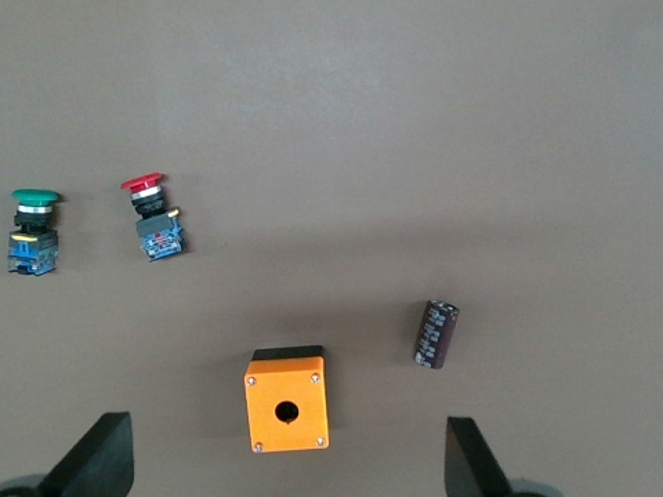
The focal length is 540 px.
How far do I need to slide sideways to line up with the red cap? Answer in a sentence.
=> The TCP must translate sideways to align with the red cap, by 15.5 cm to the left.
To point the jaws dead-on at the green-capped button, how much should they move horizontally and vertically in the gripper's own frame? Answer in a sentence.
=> You point straight at the green-capped button after moving 26.2 cm to the left and 5.6 cm up.
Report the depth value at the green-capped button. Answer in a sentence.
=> The estimated depth of the green-capped button from the camera is 49.0 cm.
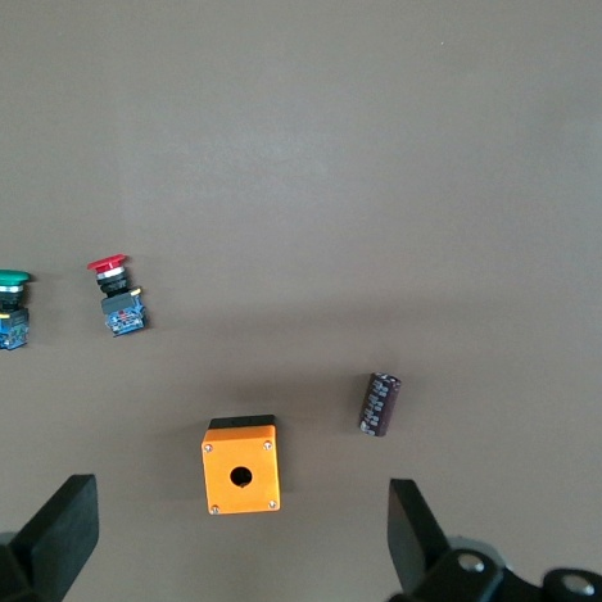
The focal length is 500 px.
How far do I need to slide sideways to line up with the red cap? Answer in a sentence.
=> The TCP must translate sideways to align with the red cap, by 15.3 cm to the left.
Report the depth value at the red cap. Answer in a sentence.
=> The estimated depth of the red cap from the camera is 49.5 cm.
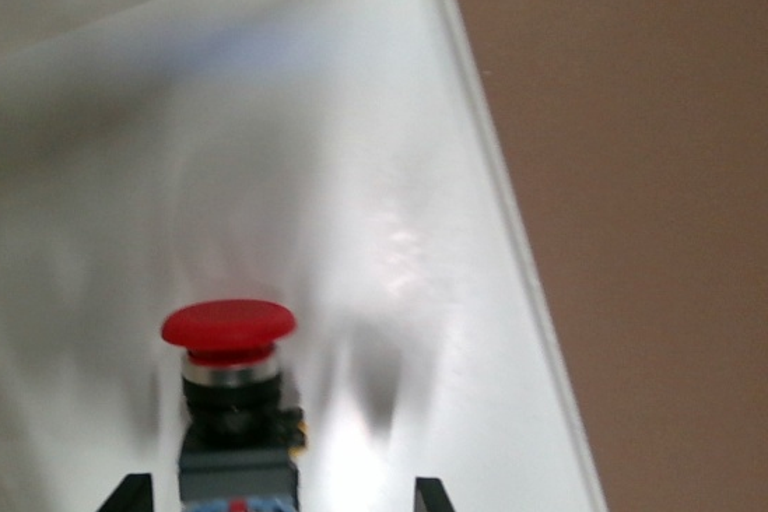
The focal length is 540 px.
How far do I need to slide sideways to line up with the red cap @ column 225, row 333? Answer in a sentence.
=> The TCP must translate sideways to align with the red cap @ column 225, row 333, by 1.8 cm to the left.
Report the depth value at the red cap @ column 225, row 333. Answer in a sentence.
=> The estimated depth of the red cap @ column 225, row 333 from the camera is 16.2 cm.
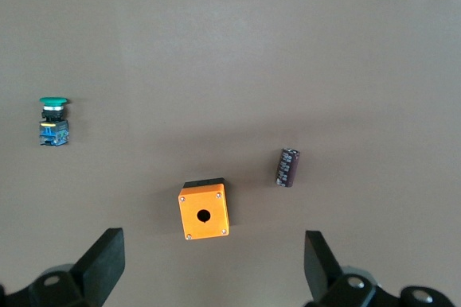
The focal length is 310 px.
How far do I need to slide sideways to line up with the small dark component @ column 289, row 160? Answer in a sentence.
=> The TCP must translate sideways to align with the small dark component @ column 289, row 160, by 10.1 cm to the right.
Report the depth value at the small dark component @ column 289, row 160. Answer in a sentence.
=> The estimated depth of the small dark component @ column 289, row 160 from the camera is 52.0 cm.
